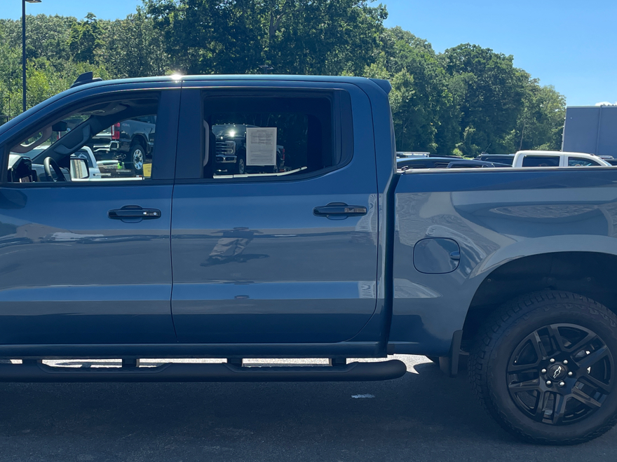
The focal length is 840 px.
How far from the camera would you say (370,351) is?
493 centimetres

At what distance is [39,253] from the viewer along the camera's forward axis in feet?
15.3

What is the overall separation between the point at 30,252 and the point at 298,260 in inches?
60.3

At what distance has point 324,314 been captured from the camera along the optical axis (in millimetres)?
4821

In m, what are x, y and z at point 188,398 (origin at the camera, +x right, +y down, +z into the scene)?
(-0.85, 1.19, 5.80)

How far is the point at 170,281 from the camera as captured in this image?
15.5 ft

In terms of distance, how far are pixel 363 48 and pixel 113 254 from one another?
53205 millimetres

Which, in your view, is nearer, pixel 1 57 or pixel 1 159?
pixel 1 159

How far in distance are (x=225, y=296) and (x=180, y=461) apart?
3.16ft

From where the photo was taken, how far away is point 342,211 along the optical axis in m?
4.77

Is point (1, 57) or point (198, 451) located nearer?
point (198, 451)

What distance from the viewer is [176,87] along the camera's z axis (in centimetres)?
495

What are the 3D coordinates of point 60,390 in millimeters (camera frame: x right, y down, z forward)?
(-1817, 1167, 5937)

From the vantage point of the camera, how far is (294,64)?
180 feet

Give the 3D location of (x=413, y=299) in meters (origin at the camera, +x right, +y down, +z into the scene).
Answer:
(0.60, 0.40, 4.86)

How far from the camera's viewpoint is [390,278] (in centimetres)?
485

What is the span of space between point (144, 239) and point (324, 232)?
103 centimetres

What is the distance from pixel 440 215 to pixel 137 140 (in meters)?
1.81

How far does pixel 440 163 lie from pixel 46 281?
2107cm

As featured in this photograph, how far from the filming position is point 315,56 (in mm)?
55128
